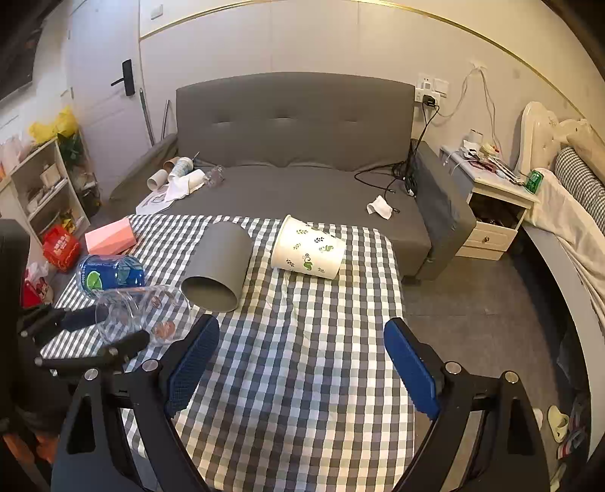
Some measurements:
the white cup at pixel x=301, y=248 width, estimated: 56 millimeters
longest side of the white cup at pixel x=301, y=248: 82 millimeters
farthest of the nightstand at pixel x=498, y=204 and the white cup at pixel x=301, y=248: The nightstand
